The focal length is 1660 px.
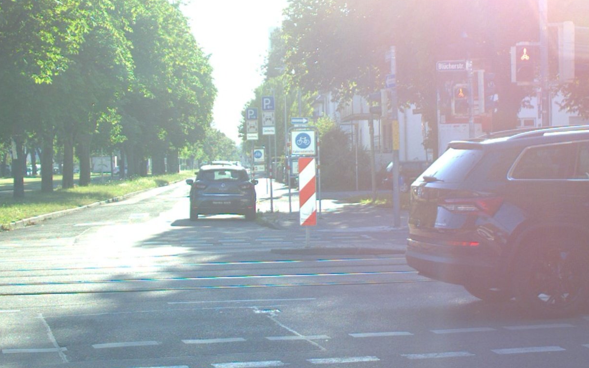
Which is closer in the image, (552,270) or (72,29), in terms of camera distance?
(552,270)

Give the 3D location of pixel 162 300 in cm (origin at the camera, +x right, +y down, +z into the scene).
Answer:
(-132, 116, 1659)

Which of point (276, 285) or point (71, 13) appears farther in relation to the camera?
point (71, 13)

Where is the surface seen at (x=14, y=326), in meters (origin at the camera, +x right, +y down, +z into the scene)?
(-2.48, 1.26, 14.67)

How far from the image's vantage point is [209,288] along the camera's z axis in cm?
1800

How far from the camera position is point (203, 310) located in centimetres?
1563

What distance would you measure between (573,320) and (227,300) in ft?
12.7

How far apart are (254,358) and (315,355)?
47 centimetres

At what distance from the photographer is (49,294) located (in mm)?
17770

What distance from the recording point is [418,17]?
1705 inches

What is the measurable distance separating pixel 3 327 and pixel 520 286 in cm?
455

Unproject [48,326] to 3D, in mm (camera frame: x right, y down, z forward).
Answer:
(-2184, 1254, 14680)

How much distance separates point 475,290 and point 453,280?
0.20m

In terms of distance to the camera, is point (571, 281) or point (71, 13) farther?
point (71, 13)

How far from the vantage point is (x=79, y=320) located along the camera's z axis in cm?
1497

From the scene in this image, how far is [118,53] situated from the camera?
68814 millimetres

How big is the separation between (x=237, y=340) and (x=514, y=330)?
2358 millimetres

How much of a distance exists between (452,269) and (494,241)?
546 mm

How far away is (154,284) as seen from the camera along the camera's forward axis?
1879 cm

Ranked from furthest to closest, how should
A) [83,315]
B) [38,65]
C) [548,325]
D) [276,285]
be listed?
[38,65] > [276,285] > [83,315] > [548,325]

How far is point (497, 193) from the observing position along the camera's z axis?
46.6 feet

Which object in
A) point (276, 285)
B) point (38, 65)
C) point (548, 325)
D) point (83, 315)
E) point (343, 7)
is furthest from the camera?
point (38, 65)

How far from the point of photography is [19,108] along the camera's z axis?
66.8 metres
